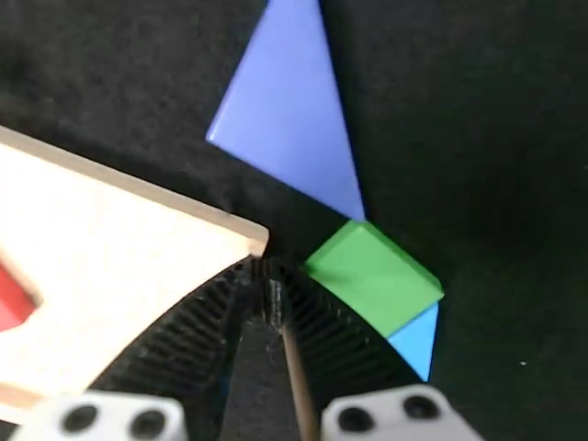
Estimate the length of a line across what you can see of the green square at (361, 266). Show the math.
Actual size ≈ 3.8 cm
Opposite edges: (328, 240), (419, 314)
Size in pixels = sqrt((419 - 328)^2 + (314 - 240)^2) = 117 px
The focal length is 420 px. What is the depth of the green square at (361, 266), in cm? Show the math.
Distance from the camera = focal length * actual size / size in pixels = 420 * 3.8 / 117 = 13.6 cm
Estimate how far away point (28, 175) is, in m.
0.12
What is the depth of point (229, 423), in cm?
17.8
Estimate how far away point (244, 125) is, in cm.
11.1
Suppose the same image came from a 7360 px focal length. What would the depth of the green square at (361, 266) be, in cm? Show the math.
Distance from the camera = focal length * actual size / size in pixels = 7360 * 3.8 / 117 = 239.0 cm
